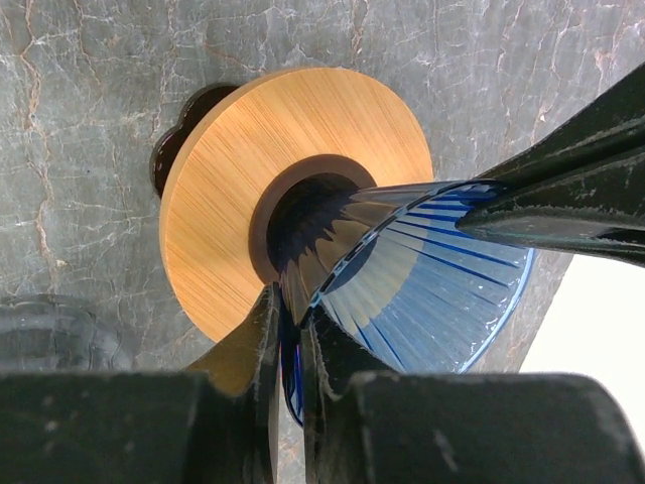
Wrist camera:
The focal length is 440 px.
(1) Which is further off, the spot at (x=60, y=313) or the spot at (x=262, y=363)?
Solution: The spot at (x=60, y=313).
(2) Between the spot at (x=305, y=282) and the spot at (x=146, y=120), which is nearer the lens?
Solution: The spot at (x=305, y=282).
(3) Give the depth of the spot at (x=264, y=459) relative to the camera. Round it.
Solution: Around 7 centimeters.
